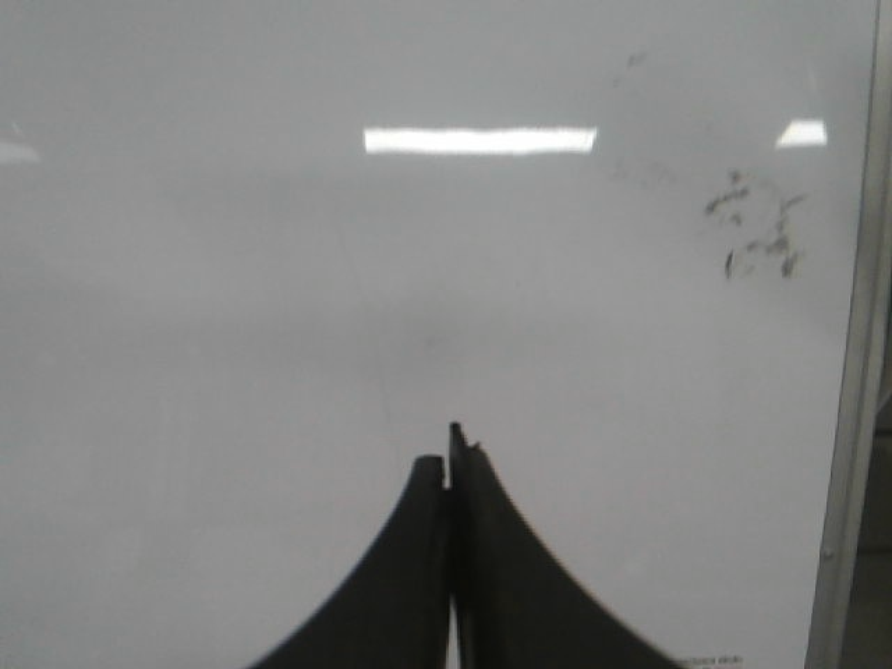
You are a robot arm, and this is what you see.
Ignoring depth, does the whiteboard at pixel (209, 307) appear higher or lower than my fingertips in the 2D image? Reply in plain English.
In the 2D image, the whiteboard at pixel (209, 307) appears higher than the fingertips.
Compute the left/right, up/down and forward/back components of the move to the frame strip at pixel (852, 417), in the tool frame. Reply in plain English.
You'd move 21.3 cm to the right, 10.4 cm down and 21.8 cm forward.
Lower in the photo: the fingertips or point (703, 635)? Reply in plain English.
In the photo, point (703, 635) appears lower than the fingertips.
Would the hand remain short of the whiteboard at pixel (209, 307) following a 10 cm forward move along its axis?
yes
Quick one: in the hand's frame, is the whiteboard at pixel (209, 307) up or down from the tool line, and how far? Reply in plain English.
The gripper's vertical error to the whiteboard at pixel (209, 307), expressed in its own frame, is 4.5 cm down.
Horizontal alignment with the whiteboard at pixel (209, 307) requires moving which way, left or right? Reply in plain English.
Going by the photo, left.
